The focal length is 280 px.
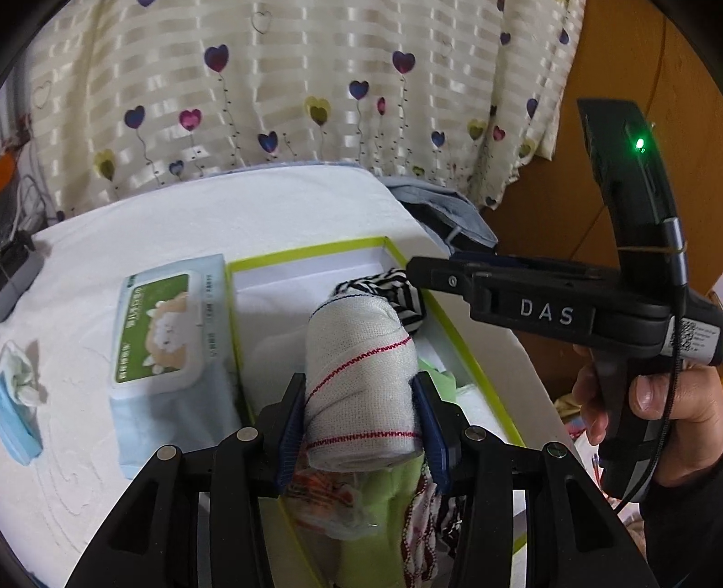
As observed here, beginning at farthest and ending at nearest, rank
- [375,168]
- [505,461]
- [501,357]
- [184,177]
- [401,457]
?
[375,168]
[184,177]
[501,357]
[401,457]
[505,461]

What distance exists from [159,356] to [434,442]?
0.451 feet

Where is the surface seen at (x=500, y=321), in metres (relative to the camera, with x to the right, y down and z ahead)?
(0.052, 0.010, 0.096)

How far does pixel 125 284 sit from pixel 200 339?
10.5 cm

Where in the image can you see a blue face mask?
(13, 408)

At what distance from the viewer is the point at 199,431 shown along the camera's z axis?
4.47 inches

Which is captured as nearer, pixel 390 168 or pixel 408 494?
pixel 408 494

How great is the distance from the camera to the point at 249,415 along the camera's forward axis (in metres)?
0.138

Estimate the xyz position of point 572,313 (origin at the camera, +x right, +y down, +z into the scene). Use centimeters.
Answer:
(7.1, 0.6, 7.5)

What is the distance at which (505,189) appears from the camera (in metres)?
0.852

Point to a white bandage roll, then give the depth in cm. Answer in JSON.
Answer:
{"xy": [356, 344], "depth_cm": 10.4}

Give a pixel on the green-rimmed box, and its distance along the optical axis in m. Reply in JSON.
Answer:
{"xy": [310, 253], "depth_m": 0.247}

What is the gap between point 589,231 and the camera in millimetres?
619

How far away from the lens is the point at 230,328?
16.5cm

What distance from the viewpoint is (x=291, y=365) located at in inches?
6.09

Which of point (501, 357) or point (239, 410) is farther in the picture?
point (501, 357)

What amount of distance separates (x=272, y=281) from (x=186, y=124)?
46.6 centimetres

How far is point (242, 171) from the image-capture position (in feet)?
1.276

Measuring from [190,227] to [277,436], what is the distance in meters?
0.311

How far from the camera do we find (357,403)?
9.1cm
